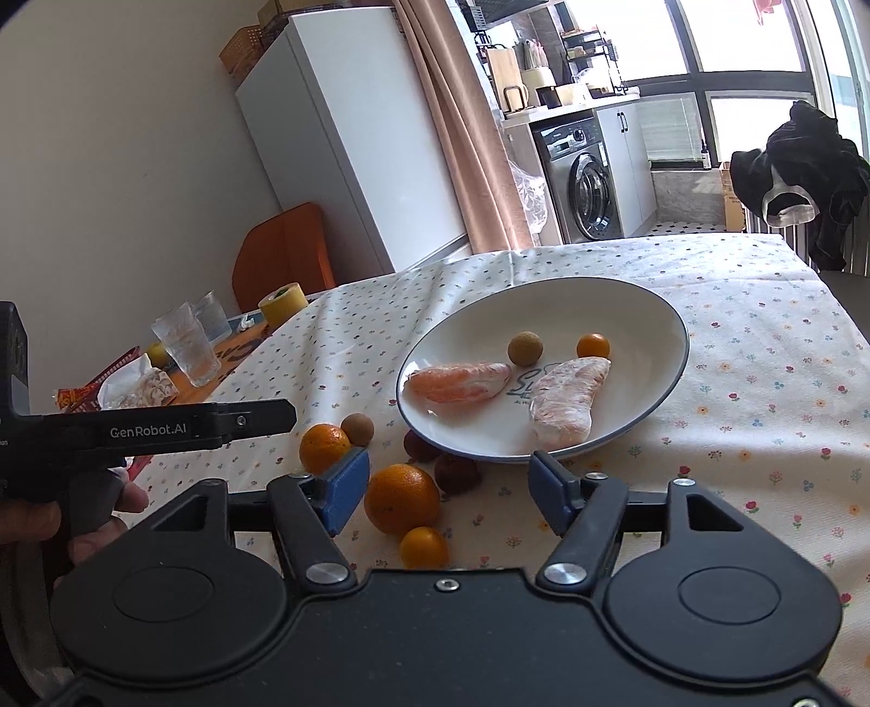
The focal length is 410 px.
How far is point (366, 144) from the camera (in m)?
0.991
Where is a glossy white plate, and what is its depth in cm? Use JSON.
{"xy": [645, 330], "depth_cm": 26.6}
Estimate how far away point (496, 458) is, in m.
0.198
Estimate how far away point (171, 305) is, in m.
1.146
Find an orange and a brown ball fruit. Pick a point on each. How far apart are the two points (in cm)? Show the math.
Orange: pixel (403, 499), depth ≈ 21.5 cm
Brown ball fruit: pixel (457, 475), depth ≈ 23.1 cm
Difference across the image ≈ 3.2 cm
Depth difference = 23.1 - 21.5 = 1.6 cm
Distance = √(difference across the image² + depth difference²) = √(3.2² + 1.6²) = 3.6 cm
